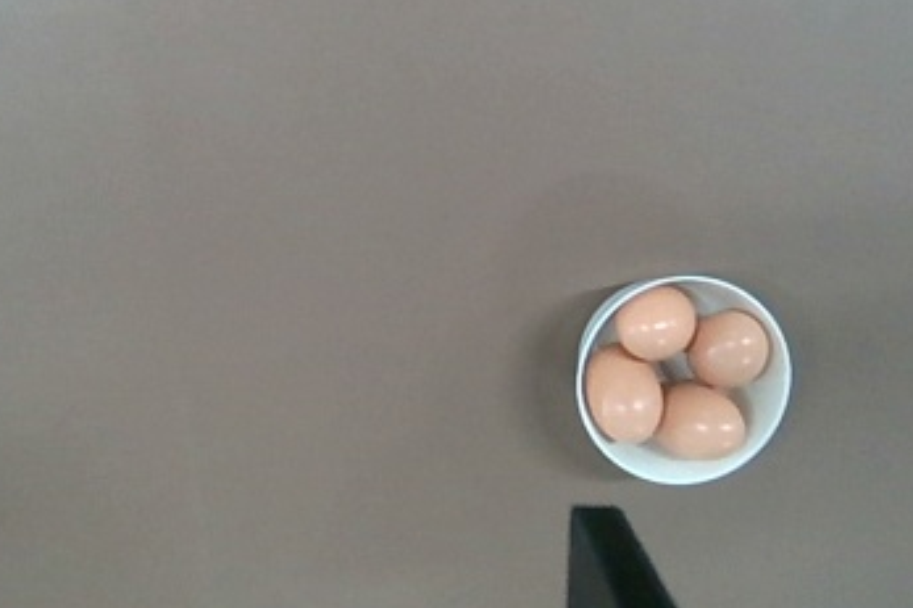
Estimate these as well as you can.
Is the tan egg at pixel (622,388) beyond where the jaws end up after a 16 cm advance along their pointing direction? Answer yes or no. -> Yes.
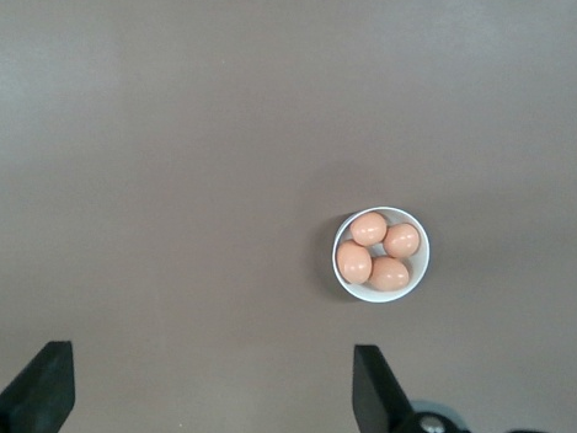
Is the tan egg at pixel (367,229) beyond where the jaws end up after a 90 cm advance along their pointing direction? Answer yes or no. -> No.
